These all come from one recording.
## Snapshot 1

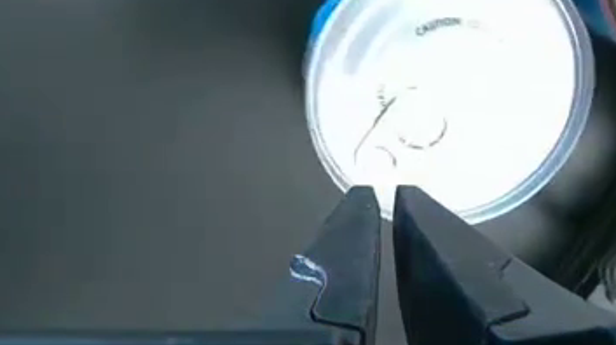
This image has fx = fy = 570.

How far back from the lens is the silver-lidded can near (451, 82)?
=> 16.0 centimetres
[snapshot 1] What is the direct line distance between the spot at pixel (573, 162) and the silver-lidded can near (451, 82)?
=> 7.4 centimetres
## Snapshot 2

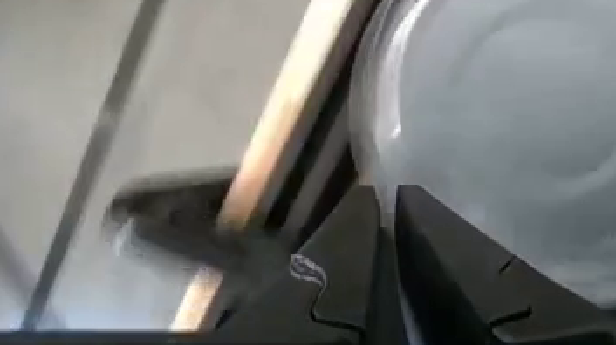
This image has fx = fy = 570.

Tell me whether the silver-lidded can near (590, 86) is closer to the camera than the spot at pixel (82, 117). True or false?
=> True
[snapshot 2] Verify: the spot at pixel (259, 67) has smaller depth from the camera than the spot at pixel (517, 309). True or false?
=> False
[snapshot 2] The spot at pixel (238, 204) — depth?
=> 18.5 centimetres
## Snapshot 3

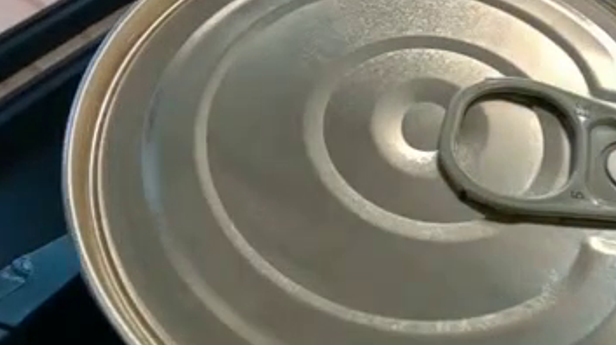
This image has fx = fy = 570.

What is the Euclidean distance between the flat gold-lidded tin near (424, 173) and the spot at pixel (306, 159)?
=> 1.6 centimetres
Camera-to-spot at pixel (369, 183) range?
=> 7.6 centimetres
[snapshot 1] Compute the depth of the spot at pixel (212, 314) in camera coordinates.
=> 22.6 centimetres
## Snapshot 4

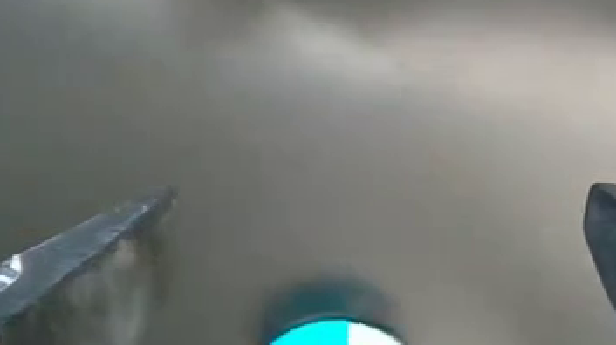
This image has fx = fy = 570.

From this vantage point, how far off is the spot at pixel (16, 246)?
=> 30.6 centimetres
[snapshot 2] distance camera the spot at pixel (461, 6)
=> 11.0 centimetres
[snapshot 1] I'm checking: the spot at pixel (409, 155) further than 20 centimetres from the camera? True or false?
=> False
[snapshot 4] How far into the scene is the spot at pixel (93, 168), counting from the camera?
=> 28.4 centimetres
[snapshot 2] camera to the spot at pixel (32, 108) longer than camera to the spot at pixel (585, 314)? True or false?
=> True
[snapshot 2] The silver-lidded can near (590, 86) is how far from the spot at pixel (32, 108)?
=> 204.9 centimetres
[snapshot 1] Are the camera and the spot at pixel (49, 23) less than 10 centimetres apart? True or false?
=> False
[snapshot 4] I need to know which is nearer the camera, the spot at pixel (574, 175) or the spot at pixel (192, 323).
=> The spot at pixel (574, 175)
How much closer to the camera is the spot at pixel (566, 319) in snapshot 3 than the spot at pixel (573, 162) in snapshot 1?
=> 13.7 centimetres
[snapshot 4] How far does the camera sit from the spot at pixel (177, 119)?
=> 27.0 centimetres
